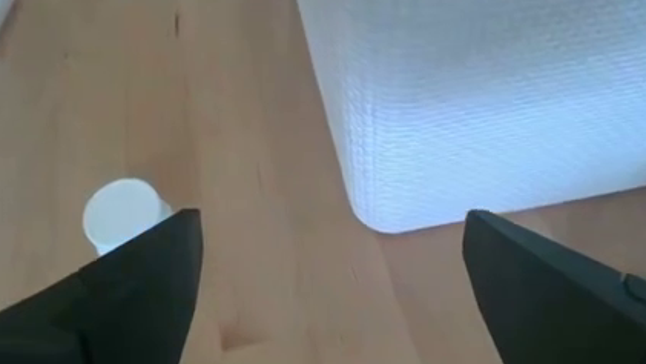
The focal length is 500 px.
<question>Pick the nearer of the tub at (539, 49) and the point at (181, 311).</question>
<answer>point at (181, 311)</answer>
